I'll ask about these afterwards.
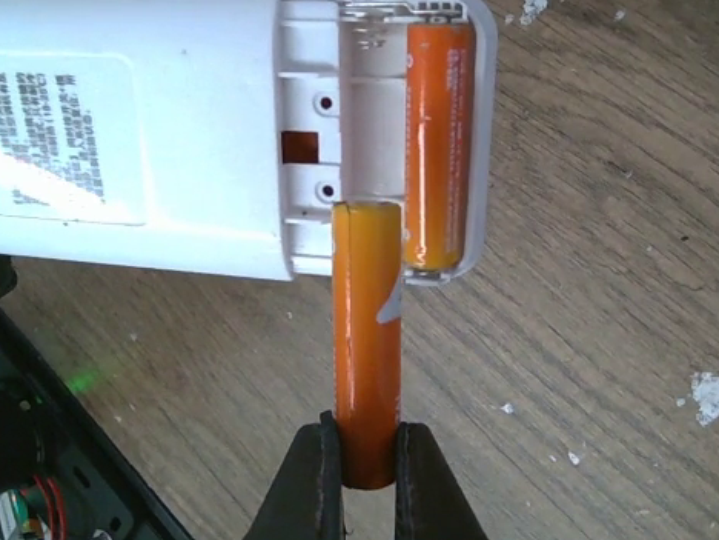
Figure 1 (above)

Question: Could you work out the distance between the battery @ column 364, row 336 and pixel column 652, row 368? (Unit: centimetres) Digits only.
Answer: 18.1

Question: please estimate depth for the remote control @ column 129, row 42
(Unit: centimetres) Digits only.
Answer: 10.5

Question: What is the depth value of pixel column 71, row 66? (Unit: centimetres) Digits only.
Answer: 10.8

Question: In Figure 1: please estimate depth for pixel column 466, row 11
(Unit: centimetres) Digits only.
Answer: 9.6

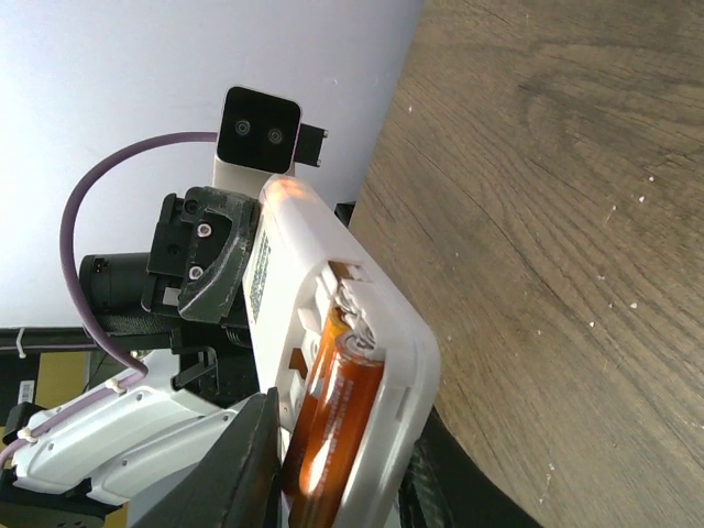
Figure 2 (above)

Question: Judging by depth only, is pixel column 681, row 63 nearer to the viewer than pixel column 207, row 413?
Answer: Yes.

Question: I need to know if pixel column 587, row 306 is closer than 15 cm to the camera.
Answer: No.

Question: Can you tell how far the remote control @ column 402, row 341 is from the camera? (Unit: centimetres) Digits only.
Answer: 7.1

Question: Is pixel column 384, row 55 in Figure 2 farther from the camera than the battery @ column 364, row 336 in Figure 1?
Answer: Yes.

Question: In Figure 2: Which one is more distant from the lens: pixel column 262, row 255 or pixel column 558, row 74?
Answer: pixel column 558, row 74

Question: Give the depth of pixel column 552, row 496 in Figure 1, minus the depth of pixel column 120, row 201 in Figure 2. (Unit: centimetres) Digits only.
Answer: -33.0

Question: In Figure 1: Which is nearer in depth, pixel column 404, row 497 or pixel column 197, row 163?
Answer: pixel column 404, row 497

